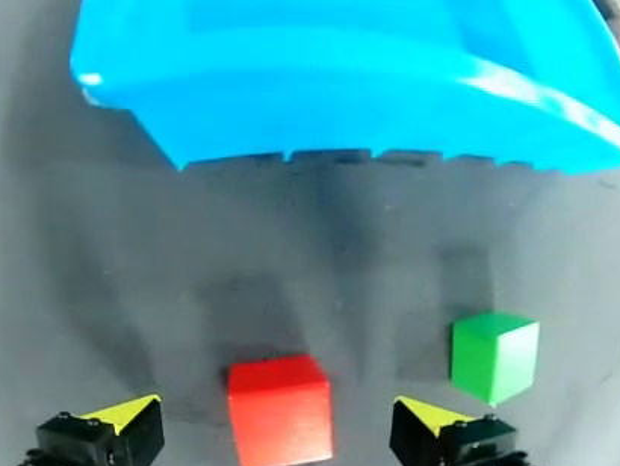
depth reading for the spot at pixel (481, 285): 12.9cm
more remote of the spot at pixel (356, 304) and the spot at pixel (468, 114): the spot at pixel (356, 304)
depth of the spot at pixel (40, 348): 8.5cm
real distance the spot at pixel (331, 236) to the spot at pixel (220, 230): 3.9cm
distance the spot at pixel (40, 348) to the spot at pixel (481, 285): 19.1cm
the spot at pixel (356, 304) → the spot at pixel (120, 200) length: 9.4cm
